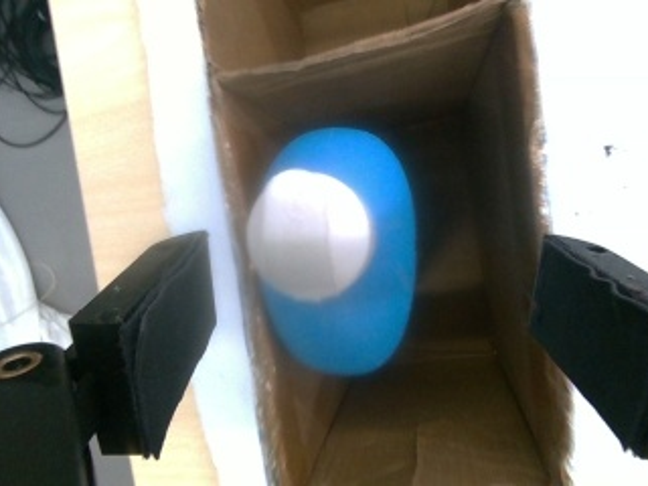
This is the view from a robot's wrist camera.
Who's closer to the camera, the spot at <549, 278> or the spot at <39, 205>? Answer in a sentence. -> Depth-wise, of the spot at <549, 278> and the spot at <39, 205>, the nearer is the spot at <549, 278>.
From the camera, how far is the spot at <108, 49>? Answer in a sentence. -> The range from the camera to the spot at <108, 49> is 35.5 cm.
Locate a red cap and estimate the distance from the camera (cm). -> I can't answer that: there isn't a red cap in the photo.
